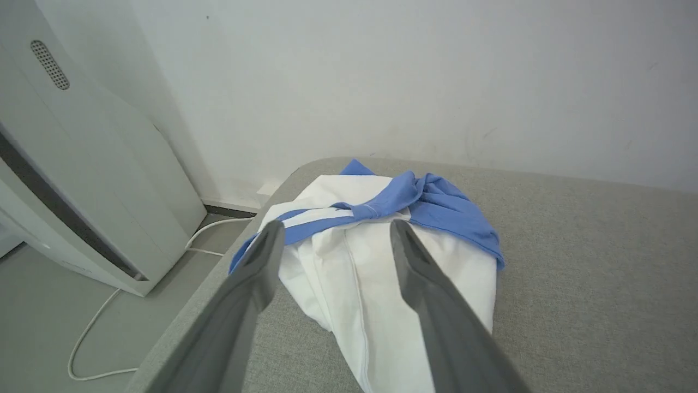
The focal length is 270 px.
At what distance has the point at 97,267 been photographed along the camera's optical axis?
614mm

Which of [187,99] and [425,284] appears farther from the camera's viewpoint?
[187,99]

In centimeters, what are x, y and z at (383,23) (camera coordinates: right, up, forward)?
(6.3, 28.2, 44.8)

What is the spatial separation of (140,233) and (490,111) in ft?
2.777

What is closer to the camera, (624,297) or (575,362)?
(575,362)

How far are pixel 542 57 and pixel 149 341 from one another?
99.5 cm

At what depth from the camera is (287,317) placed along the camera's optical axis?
0.786 feet

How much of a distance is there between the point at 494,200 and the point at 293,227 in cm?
24.7

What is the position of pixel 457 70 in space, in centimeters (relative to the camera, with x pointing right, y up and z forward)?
(19.1, 20.6, 45.7)

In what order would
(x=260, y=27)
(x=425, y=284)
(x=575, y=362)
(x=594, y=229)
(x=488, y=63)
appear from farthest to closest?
(x=260, y=27) → (x=488, y=63) → (x=594, y=229) → (x=575, y=362) → (x=425, y=284)

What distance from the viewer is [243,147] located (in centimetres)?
74.1

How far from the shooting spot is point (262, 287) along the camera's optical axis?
3.05 inches

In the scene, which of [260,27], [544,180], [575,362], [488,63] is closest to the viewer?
[575,362]

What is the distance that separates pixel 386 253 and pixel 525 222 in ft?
0.576

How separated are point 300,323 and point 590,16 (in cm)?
54.1

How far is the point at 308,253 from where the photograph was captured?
237mm

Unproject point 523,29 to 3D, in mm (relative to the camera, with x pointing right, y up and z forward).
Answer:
(266, 243, 391)

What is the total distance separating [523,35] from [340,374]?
1.649 feet

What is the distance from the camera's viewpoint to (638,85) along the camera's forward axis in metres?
0.382

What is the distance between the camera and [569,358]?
0.181 metres

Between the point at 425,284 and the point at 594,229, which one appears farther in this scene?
the point at 594,229

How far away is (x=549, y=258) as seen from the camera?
249 mm

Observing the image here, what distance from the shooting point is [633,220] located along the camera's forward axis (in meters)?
0.281
